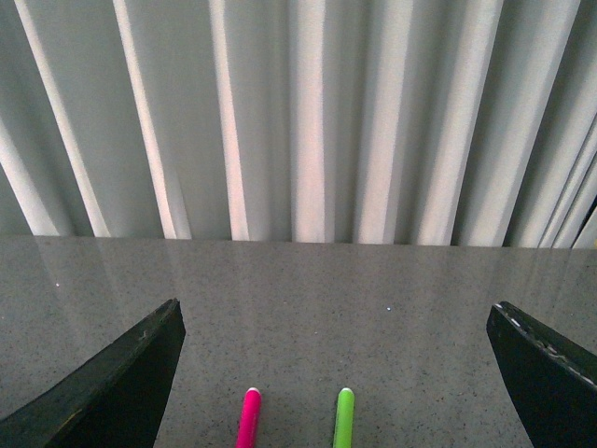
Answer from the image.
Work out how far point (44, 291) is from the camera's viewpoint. approximately 55.2 centimeters
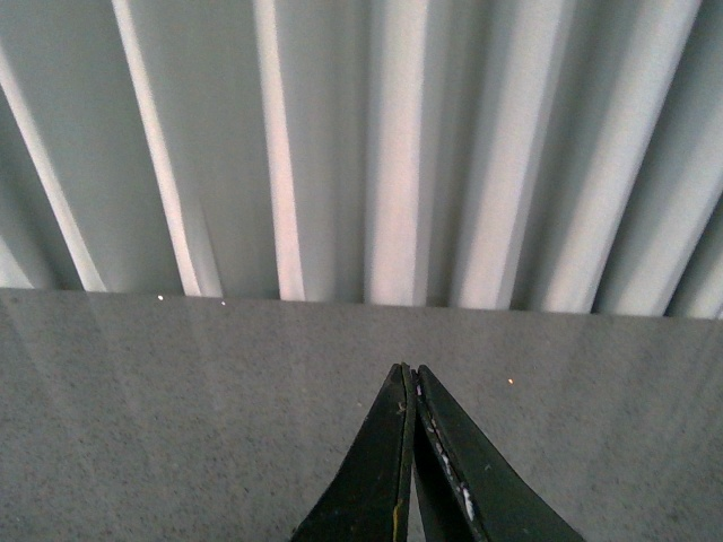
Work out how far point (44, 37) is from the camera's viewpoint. approximately 42.6 centimeters
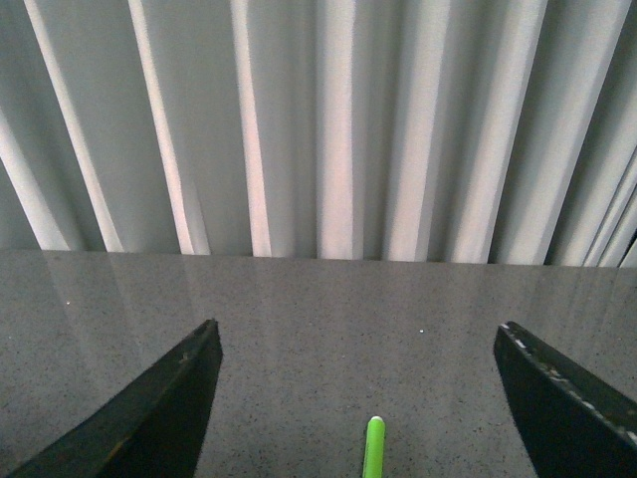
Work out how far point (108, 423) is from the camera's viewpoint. approximately 6.5 centimeters
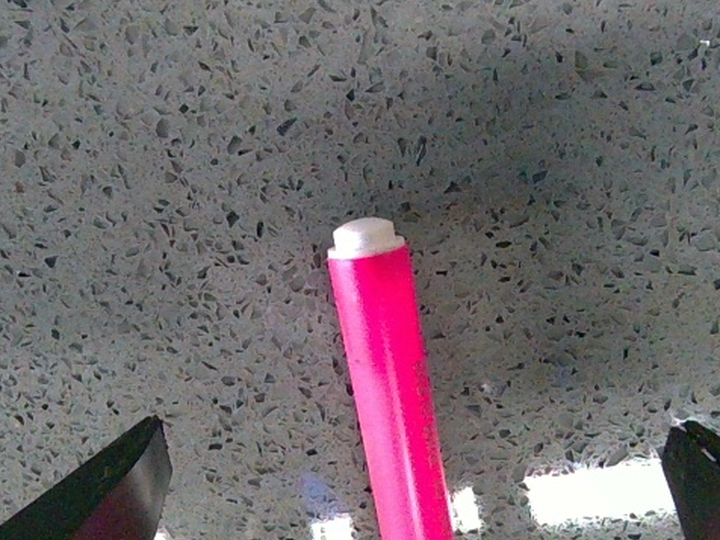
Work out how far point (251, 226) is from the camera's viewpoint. approximately 12.5 centimeters
